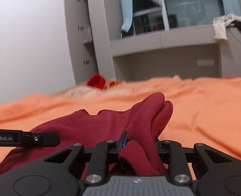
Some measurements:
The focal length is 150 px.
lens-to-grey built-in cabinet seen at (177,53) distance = 7 feet
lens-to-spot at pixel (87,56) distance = 8 feet
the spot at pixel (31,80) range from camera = 5 feet
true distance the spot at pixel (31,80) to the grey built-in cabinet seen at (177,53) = 7 feet
